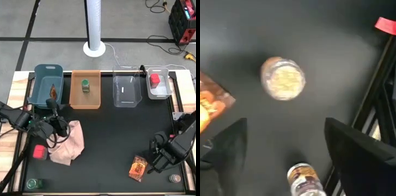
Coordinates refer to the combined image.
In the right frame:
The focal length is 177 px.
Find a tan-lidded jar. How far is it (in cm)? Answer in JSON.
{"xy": [282, 78], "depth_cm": 16.8}
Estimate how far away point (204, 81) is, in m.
0.21
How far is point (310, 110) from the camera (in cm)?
24.6
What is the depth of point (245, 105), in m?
0.23
